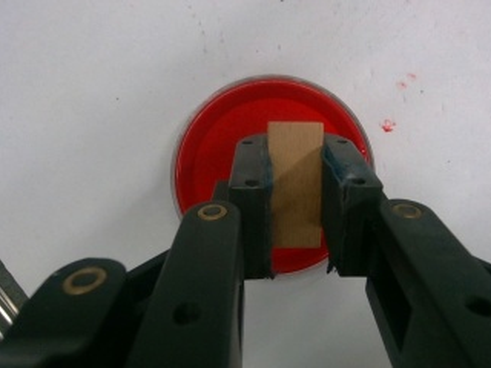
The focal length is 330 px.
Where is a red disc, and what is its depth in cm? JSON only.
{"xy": [261, 100], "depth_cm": 13.1}
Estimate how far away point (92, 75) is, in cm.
14.6
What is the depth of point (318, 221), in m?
0.102
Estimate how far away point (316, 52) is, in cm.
14.2
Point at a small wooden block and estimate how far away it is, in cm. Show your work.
Location: (295, 138)
Endpoints: (295, 123), (295, 247)
Size in the image = 247 − 123 = 124 px
Physical size ≈ 3.8 cm
Depth = focal length × physical size / size in the image = 330 × 3.8 / 124 = 10.1 cm
